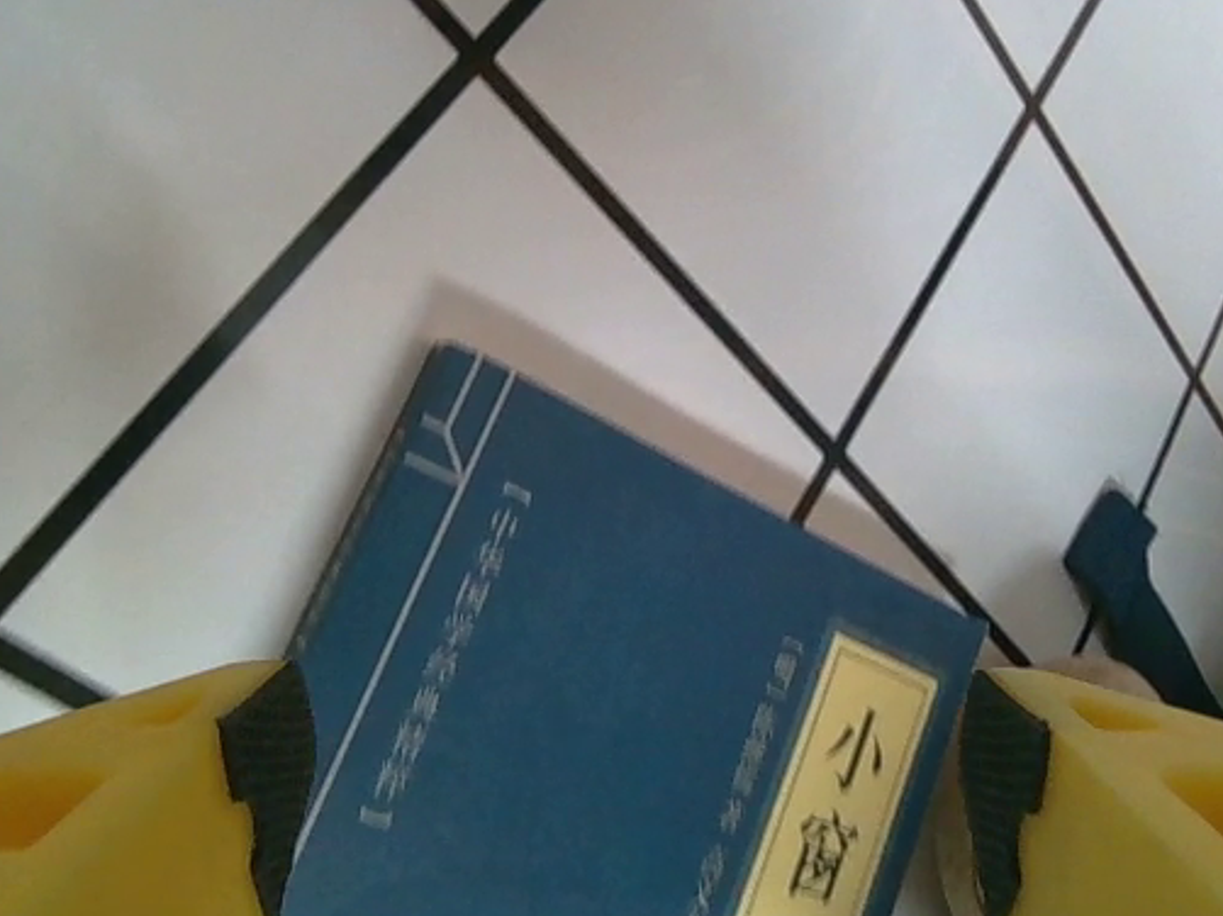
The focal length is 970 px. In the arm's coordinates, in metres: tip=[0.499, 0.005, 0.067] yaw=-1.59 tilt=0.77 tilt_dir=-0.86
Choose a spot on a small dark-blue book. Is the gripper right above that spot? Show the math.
Small dark-blue book: pixel (622, 710)
Going straight down, the gripper lands at: (434, 618)
Gap right in the image ≈ 0.030 m
Gap up in the image ≈ -0.018 m
Image right, in the arm's axes = (cos(yaw), sin(yaw)) = (cos(-1.59), sin(-1.59)) = (-0.019, -1.000)
Image up, in the arm's axes = (-sin(yaw), cos(yaw)) = (1.000, -0.019)
Move = gap right · image right + gap up · image up = 0.030 · (-0.019, -1.000) + (-0.018) · (1.000, -0.019) = (-0.019, -0.030) m
Goal = tip + move = (0.499, 0.005) + (-0.019, -0.030) = (0.480, -0.025) m
Length of the move = √((-0.019)² + (-0.030)²) = 0.036 m
Lined up (within 0.02 m)? 0.036 ≥ 0.02, so no
